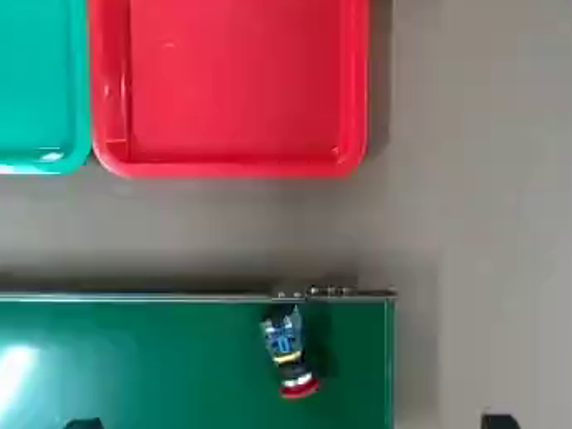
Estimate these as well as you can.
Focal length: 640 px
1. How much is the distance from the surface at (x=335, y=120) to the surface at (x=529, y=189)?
8.0 inches
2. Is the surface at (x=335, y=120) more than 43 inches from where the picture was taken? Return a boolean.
False
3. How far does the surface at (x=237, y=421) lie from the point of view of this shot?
24.2 inches
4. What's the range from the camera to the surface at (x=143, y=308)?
23.9 inches
